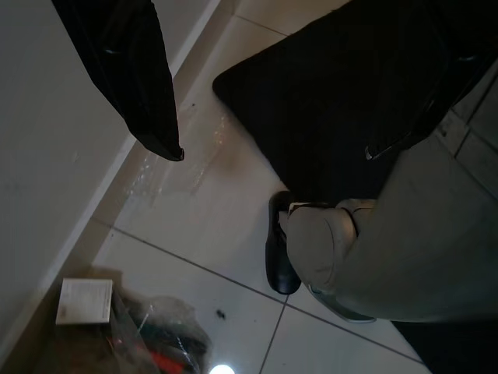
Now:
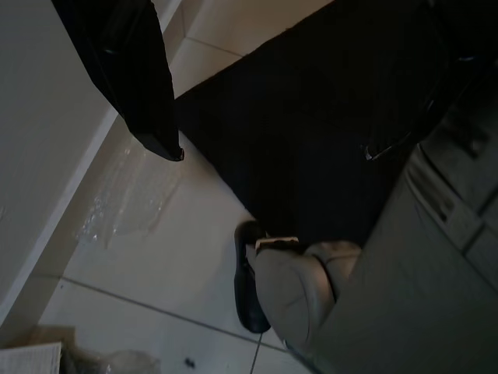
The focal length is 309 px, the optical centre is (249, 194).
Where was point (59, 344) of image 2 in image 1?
[111, 281]
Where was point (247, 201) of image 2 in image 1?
[282, 173]
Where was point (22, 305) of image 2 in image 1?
[82, 245]
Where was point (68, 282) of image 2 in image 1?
[117, 232]
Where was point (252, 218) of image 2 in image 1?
[286, 189]
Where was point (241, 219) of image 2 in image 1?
[276, 189]
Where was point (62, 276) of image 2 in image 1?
[113, 226]
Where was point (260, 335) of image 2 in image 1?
[286, 296]
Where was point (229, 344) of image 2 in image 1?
[257, 301]
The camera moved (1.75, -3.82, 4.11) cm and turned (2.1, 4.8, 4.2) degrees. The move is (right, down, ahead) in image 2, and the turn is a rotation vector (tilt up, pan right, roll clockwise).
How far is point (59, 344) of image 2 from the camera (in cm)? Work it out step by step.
Match in image 1: (111, 281)
Lens distortion: small
Without the rotation = (111, 281) rotated by (-2.1, -4.8, -4.2) degrees = (84, 309)
Disparity in y = 309 - 344 = -35 px
Pixels from centre = 309 - 194 = 115 px
Depth = (focal length * move down - pixels from centre * move ahead) / disparity = (309 * (-3.82) - 115 * 4.11) / (-35) = (-1180.38 - 472.65) / (-35) = -1653.03 / (-35) = 47.2 cm
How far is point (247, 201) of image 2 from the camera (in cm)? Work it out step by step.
Match in image 1: (282, 173)
Lens distortion: small
Without the rotation = (282, 173) rotated by (-2.1, -4.8, -4.2) degrees = (255, 183)
Disparity in y = 183 - 201 = -18 px
Pixels from centre = 183 - 194 = -11 px
Depth = (focal length * move down - pixels from centre * move ahead) / disparity = (309 * (-3.82) - (-11) * 4.11) / (-18) = (-1180.38 - (-45.21)) / (-18) = -1135.17 / (-18) = 63.1 cm
